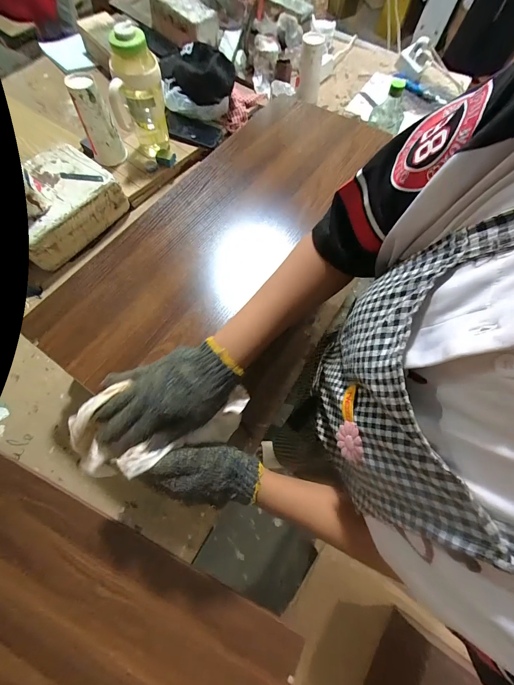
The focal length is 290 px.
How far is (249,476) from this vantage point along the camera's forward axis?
0.344 meters

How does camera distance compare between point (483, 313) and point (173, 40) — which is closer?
point (483, 313)

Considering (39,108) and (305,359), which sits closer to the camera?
(305,359)

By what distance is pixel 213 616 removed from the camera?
1.409 ft

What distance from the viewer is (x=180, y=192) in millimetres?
527

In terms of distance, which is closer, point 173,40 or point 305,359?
point 305,359

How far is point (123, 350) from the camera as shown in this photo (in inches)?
15.81

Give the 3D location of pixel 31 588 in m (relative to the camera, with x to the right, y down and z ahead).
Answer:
(-0.342, 0.373, 0.435)

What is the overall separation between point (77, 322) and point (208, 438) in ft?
0.842

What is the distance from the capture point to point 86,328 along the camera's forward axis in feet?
1.358

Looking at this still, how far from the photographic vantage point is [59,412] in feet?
1.848

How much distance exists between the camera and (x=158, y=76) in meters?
0.680

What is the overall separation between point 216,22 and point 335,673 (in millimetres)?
2217

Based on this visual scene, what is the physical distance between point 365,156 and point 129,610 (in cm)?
89.5

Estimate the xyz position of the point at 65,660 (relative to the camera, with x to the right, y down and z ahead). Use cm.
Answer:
(-27.3, 45.3, 40.9)

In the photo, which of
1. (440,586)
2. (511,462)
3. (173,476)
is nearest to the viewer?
(511,462)

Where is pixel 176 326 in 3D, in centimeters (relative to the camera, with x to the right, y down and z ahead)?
(-11.6, -2.3, 41.4)

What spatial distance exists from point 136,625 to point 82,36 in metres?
1.654

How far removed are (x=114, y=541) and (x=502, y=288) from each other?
592mm

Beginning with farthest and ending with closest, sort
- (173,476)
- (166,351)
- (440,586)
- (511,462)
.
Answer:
(166,351) > (173,476) > (440,586) > (511,462)

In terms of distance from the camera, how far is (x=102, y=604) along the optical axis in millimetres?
430

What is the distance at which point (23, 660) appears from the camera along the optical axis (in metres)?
0.407

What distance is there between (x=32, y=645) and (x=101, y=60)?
5.250 ft
